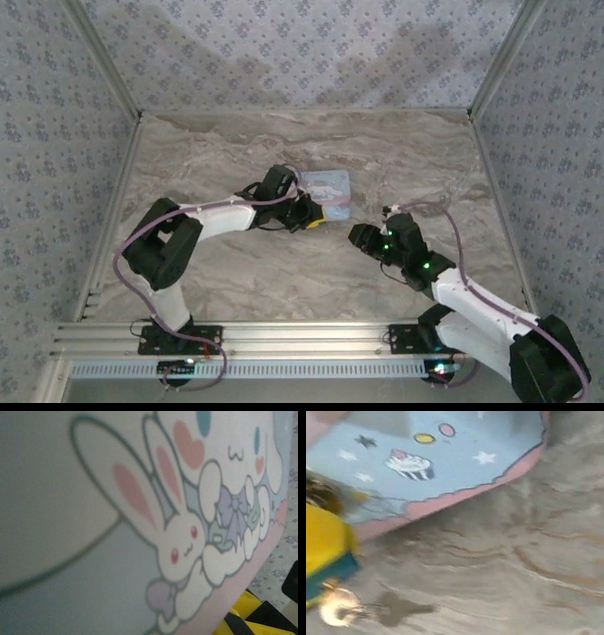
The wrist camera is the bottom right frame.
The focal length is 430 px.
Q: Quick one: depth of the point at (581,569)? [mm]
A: 172 mm
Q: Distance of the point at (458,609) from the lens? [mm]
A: 218 mm
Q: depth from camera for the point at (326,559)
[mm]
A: 151 mm
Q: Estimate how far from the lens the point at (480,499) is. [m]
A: 0.217 m
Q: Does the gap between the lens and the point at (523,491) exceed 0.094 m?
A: Yes
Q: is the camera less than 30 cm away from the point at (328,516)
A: Yes
